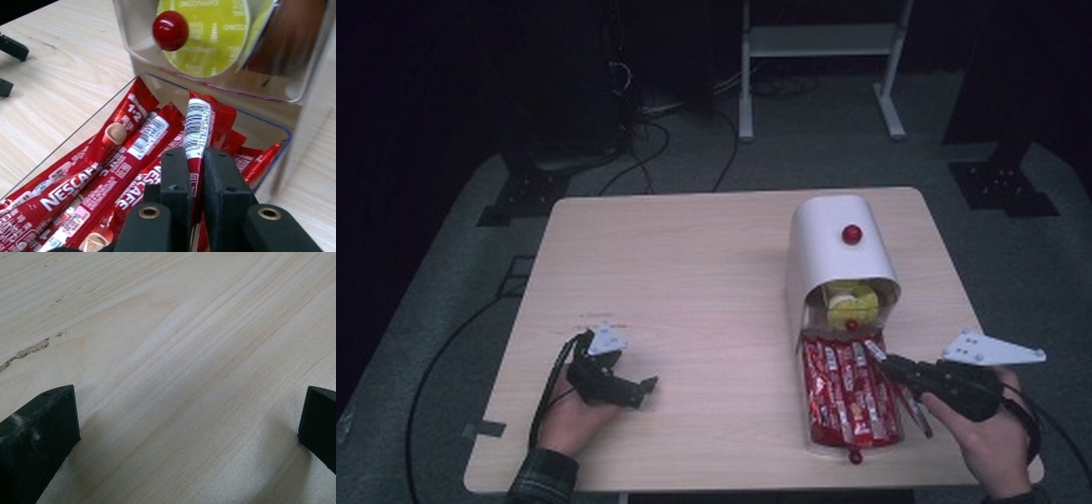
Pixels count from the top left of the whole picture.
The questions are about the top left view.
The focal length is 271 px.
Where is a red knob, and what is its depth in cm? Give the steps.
Pixel: (170, 30)
Edges: (156, 17), (183, 43)
Apparent size = sqrt((183 - 156)^2 + (43 - 17)^2) = 37 px
Real size: about 1.7 cm
Depth = focal length * real size / apparent size = 271 * 1.7 / 37 = 12.5 cm
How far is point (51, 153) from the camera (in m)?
0.27
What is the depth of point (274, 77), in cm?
12.9
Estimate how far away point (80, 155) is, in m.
0.17
